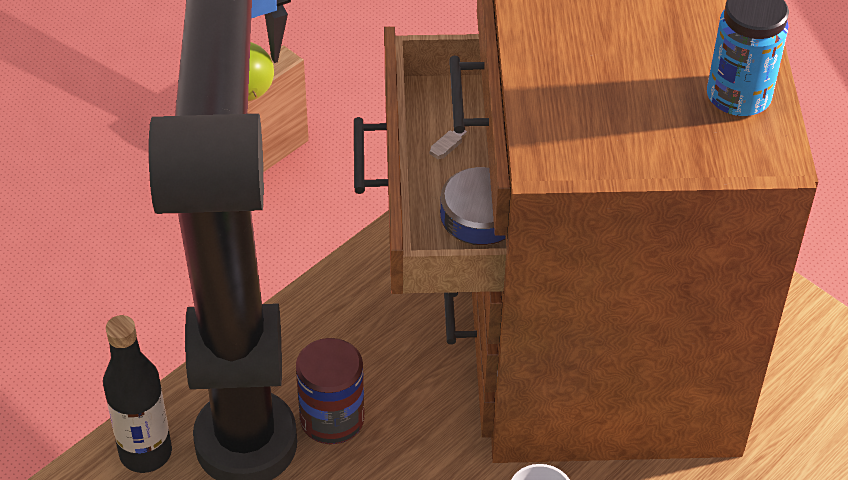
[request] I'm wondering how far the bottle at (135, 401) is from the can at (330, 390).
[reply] I'd say 0.21 m.
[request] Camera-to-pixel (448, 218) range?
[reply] 1.79 m.
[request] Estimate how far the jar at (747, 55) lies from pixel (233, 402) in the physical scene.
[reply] Approximately 0.65 m.
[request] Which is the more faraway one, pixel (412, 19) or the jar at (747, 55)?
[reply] It would be pixel (412, 19).
